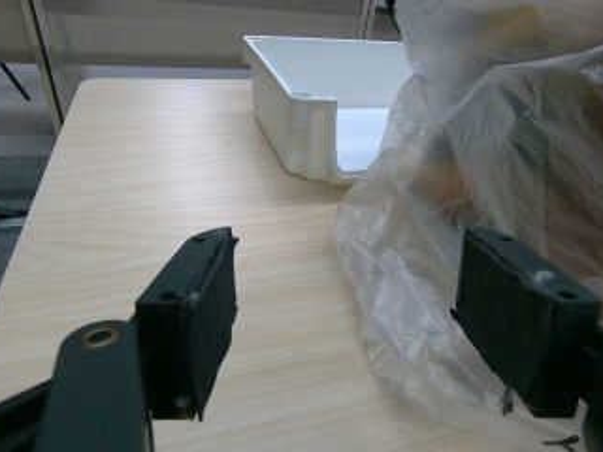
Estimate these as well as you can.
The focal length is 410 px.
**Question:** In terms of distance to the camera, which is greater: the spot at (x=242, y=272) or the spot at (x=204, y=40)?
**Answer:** The spot at (x=204, y=40)

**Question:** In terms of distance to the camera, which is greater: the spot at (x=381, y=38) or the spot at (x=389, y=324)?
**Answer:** The spot at (x=381, y=38)

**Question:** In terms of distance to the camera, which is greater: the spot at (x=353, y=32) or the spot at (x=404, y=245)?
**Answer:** The spot at (x=353, y=32)

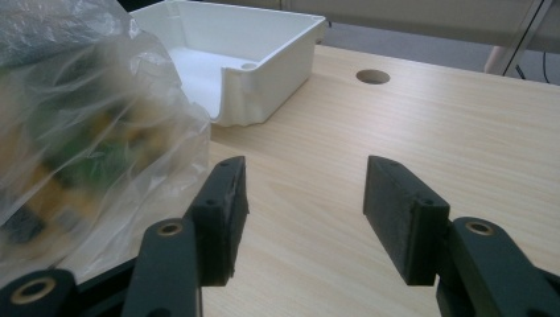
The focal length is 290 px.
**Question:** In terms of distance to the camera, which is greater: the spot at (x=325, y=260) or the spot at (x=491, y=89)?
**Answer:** The spot at (x=491, y=89)

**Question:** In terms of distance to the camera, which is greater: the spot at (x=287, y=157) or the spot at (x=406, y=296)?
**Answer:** The spot at (x=287, y=157)

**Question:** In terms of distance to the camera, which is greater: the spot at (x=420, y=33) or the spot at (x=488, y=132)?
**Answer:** The spot at (x=420, y=33)

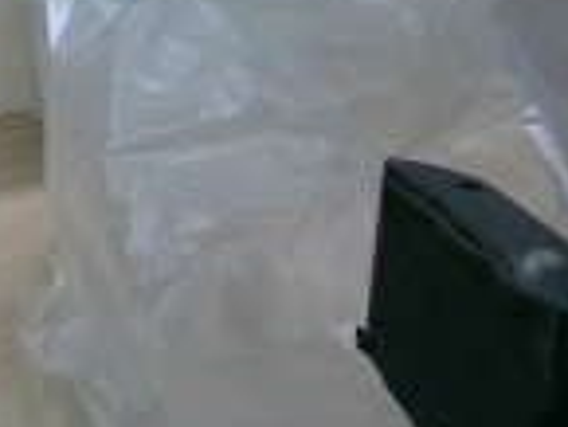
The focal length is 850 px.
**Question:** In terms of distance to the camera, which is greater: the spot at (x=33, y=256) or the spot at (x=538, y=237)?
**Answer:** The spot at (x=33, y=256)

